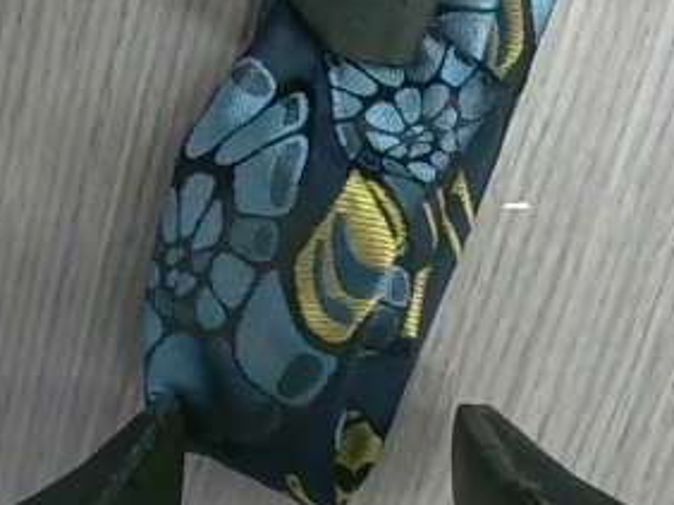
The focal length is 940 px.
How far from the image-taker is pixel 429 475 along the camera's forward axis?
0.533 feet

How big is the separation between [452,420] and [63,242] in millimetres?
71

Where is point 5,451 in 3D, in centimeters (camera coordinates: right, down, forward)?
(-5.5, 3.3, 15.4)

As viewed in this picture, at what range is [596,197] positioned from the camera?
6.07 inches

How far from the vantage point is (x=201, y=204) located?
0.131m

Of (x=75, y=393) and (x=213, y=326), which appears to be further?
(x=75, y=393)

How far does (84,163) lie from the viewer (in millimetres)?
145

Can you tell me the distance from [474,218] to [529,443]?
0.142ft

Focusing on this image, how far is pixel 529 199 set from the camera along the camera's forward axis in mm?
153

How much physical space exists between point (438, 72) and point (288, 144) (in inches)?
0.95

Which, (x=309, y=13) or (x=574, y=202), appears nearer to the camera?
(x=309, y=13)

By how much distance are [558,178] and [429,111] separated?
31 mm

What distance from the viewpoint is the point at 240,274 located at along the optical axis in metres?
0.129

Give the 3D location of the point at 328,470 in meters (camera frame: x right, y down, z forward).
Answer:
(-0.001, 0.031, 0.133)

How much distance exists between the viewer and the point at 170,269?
0.133 m

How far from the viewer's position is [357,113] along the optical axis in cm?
12.9

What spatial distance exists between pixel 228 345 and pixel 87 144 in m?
0.040

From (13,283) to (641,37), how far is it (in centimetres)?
10.6

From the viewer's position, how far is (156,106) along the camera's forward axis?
0.474 ft

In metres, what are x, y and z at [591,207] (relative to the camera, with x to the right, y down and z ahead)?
(0.042, -0.007, 0.154)

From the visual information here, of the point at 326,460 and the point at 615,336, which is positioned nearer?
the point at 326,460
